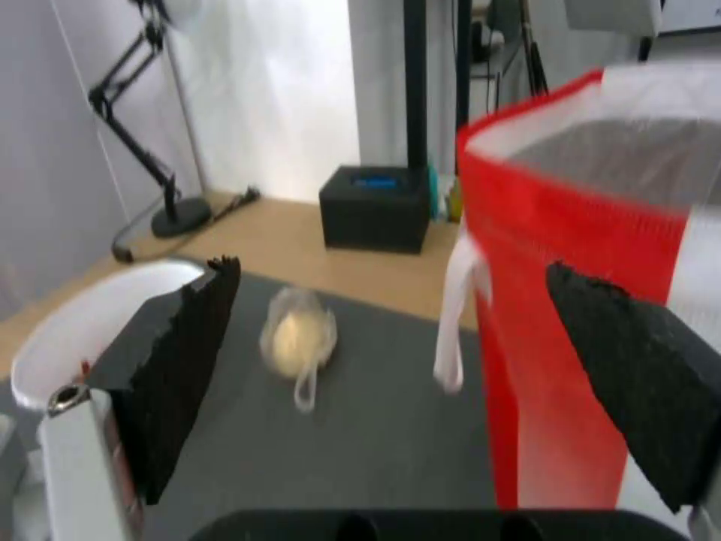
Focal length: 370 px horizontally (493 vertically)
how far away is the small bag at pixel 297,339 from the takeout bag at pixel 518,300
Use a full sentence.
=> Measured point to point, the takeout bag at pixel 518,300 and the small bag at pixel 297,339 are 37 centimetres apart.
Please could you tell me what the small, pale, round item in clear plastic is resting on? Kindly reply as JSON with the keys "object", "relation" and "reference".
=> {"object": "pale round item in clear plastic", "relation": "on", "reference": "dark grey mat"}
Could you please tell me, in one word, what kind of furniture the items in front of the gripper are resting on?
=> Table
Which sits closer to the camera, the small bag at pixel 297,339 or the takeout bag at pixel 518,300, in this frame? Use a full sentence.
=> Between the takeout bag at pixel 518,300 and the small bag at pixel 297,339, the nearer to the camera turns out to be the takeout bag.
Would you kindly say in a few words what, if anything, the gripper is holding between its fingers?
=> Nothing, it's empty
